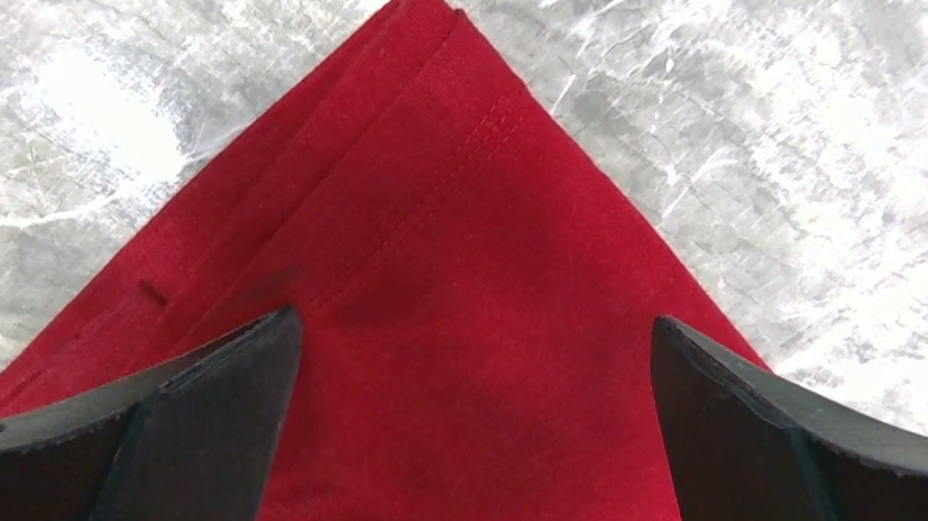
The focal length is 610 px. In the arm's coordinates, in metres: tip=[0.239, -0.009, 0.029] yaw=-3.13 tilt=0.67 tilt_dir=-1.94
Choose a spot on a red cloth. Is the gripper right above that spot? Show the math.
Red cloth: pixel (473, 473)
Spot straight below the gripper: (458, 306)
Offset right in the image ≈ 0.006 m
Offset up in the image ≈ -0.055 m
Image right, in the arm's axes = (cos(yaw), sin(yaw)) = (cos(-3.13), sin(-3.13)) = (-1.000, -0.012)
Image up, in the arm's axes = (-sin(yaw), cos(yaw)) = (0.012, -1.000)
Move = offset right × image right + offset up × image up = 0.006 × (-1.000, -0.012) + (-0.055) × (0.012, -1.000) = (-0.007, 0.055) m
Goal = tip + move = (0.239, -0.009) + (-0.007, 0.055) = (0.232, 0.046) m
Length of the move = √((-0.007)² + 0.055²) = 0.055 m
Lined up (within 0.02 m)? 0.055 ≥ 0.02, so no
